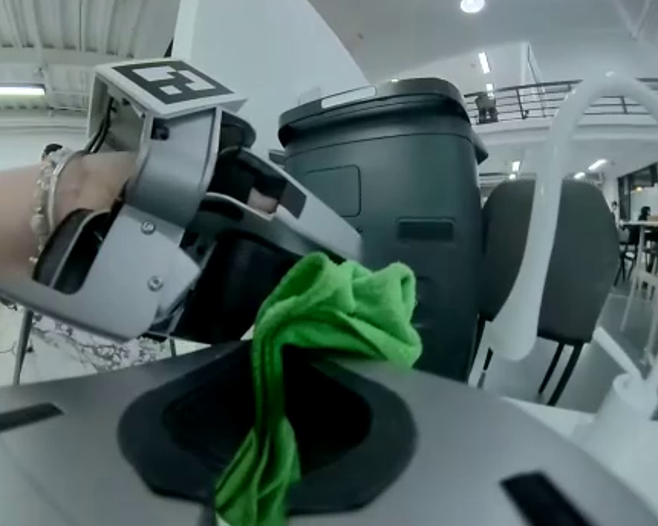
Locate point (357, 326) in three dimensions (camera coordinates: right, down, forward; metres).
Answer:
(0.012, 0.026, 0.098)

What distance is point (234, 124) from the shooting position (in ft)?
0.303

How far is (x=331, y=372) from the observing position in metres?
0.085

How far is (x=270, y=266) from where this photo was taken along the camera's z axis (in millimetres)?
126

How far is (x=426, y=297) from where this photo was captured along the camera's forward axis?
516 millimetres

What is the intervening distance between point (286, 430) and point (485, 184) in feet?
20.035

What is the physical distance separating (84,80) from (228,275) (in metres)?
3.607

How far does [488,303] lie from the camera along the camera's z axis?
2.165 feet

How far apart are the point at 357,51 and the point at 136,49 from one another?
4.597 m

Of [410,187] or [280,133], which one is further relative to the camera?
[280,133]

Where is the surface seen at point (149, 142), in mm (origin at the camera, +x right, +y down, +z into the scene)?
(-63, -43, 60)

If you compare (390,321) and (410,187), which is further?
(410,187)

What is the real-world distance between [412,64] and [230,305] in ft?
20.692

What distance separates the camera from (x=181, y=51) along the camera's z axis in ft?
1.218

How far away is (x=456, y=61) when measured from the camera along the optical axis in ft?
12.575

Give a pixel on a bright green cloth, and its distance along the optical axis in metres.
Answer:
(320, 315), 0.098 metres

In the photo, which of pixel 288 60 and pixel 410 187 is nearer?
pixel 410 187

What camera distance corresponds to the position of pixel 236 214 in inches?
3.90
